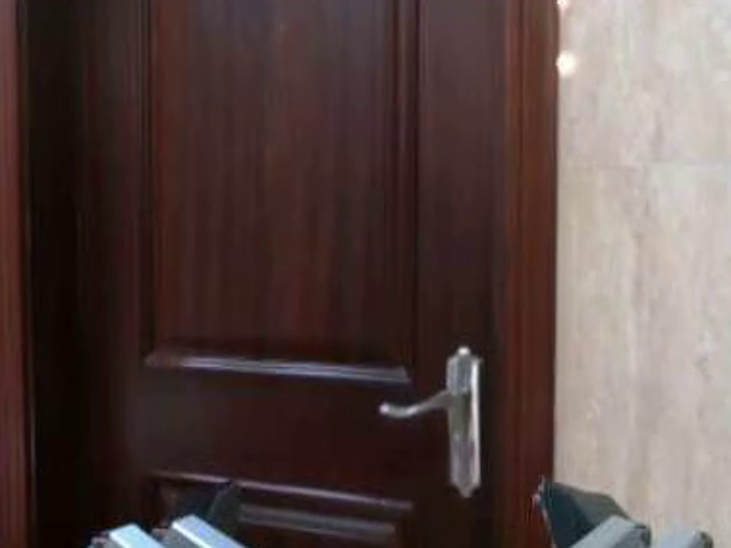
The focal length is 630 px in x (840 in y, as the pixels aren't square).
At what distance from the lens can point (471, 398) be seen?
32.81 inches

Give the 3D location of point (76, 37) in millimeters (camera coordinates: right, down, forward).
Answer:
(-469, -288, 1017)

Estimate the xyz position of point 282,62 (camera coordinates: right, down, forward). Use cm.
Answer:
(-12.0, -23.2, 92.2)

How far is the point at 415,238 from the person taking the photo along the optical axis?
2.837 ft

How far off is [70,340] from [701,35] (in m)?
0.942

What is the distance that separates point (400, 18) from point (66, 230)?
585 mm

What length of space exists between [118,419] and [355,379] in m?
0.411

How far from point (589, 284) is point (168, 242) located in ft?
2.055

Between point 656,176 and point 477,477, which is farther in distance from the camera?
point 477,477

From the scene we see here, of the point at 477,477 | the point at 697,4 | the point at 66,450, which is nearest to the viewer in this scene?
the point at 697,4

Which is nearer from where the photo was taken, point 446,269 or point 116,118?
point 446,269

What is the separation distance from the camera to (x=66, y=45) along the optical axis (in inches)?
39.33

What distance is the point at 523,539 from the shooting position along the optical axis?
0.713m

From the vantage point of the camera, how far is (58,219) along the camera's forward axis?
3.248 feet

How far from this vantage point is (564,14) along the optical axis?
2.334 ft

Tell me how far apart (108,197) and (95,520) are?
15.67 inches

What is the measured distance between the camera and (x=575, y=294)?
709 mm

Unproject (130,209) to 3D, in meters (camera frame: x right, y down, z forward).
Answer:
(-0.375, -0.078, 1.000)

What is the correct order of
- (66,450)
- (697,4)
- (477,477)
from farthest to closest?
(66,450), (477,477), (697,4)

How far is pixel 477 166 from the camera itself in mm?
834

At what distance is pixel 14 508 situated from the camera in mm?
933

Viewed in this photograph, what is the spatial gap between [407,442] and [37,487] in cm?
57.6

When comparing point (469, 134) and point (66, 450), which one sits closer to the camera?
point (469, 134)
